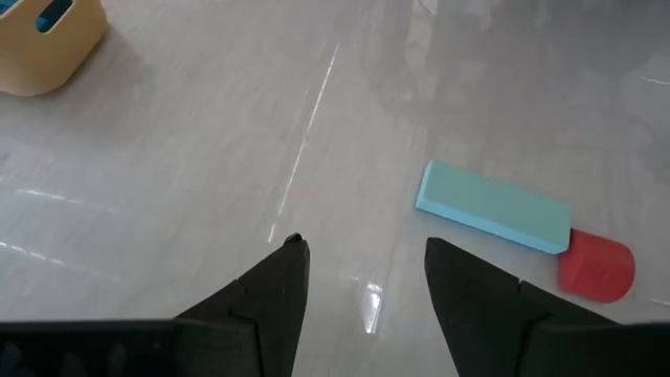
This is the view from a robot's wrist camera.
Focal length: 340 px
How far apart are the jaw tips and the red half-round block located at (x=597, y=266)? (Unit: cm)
15.9 cm from the fingertips.
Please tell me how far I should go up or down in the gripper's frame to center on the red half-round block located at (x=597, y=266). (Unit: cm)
You'd move 4.9 cm down.
